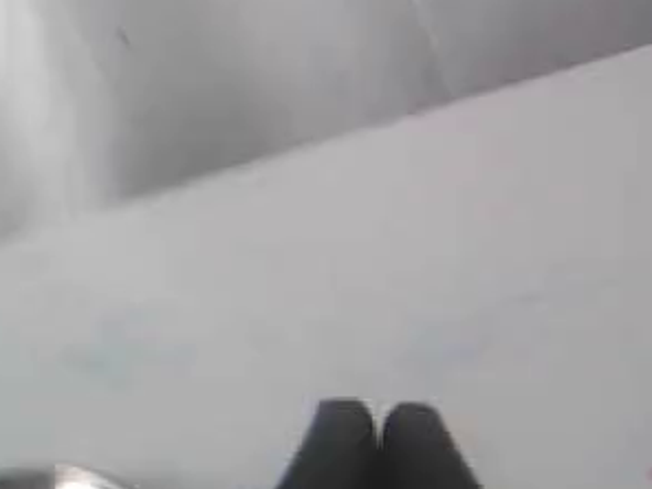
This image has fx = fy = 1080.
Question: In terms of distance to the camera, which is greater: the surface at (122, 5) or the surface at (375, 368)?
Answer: The surface at (122, 5) is further.

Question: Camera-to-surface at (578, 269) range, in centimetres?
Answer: 54.1 cm.

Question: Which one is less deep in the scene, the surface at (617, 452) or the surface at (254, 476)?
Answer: The surface at (617, 452), I think.

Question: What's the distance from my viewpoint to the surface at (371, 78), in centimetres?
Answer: Somewhere near 78.5 cm.

